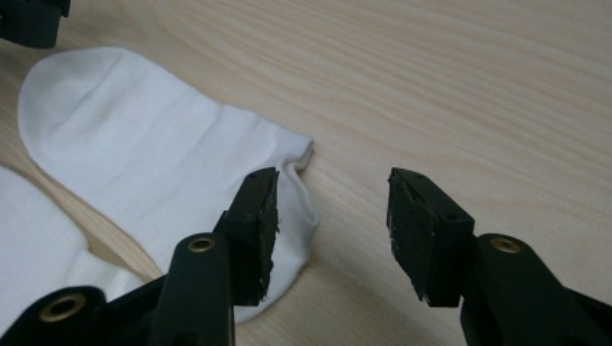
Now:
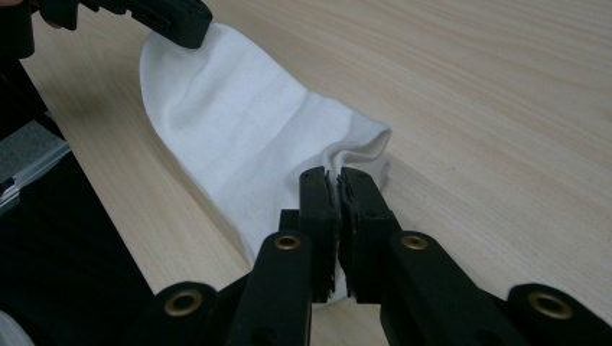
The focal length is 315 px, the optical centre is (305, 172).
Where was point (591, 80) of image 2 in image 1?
[417, 145]
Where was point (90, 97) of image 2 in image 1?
out of view
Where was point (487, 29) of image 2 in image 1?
[313, 79]
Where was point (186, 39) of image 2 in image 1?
moved
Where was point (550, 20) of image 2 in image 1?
[380, 68]
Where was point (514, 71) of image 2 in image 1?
[339, 135]
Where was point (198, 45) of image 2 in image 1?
moved
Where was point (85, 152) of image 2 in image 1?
out of view
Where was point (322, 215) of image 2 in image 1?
on the gripper
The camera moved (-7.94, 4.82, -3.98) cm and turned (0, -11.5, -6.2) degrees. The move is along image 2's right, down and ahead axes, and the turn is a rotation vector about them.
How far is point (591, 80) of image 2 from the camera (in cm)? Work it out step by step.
Same point in image 1: (417, 145)
Lens distortion: small
With the camera's turn undone = (417, 145) rotated by (0, 11.5, 6.2) degrees = (497, 159)
Parallax in x = 497 - 591 = -94 px
Pixels from centre = 497 - 305 = 192 px
Depth = (focal length * move right - pixels from centre * move ahead) / parallax = (315 * (-7.94) - 192 * (-3.98)) / (-94) = (-2501.1 - (-764.16)) / (-94) = -1736.94 / (-94) = 18.5 cm
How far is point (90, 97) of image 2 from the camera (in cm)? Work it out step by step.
Same point in image 1: out of view, so can't triangulate
Estimated depth ~ 26.0 cm
